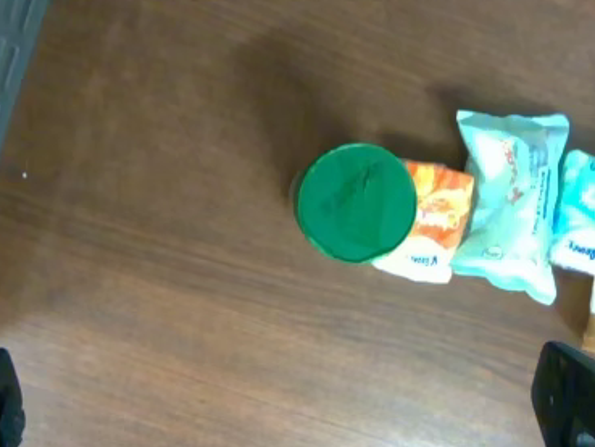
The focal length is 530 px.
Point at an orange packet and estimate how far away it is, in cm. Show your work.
Pixel: (416, 262)
Endpoints: (409, 277), (444, 166)
Apparent size = sqrt((444 - 409)**2 + (277 - 166)**2) = 116 px
Physical size ~ 7.6 cm
Distance = focal length * physical size / apparent size = 530 * 7.6 / 116 = 34.7 cm
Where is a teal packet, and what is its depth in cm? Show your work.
Pixel: (516, 142)
Endpoints: (506, 289), (513, 117)
Apparent size = sqrt((513 - 506)**2 + (289 - 117)**2) = 172 px
Physical size ~ 11.6 cm
Distance = focal length * physical size / apparent size = 530 * 11.6 / 172 = 35.7 cm
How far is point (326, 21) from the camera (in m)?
0.369
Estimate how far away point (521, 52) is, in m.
0.373
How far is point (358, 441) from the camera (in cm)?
37.3
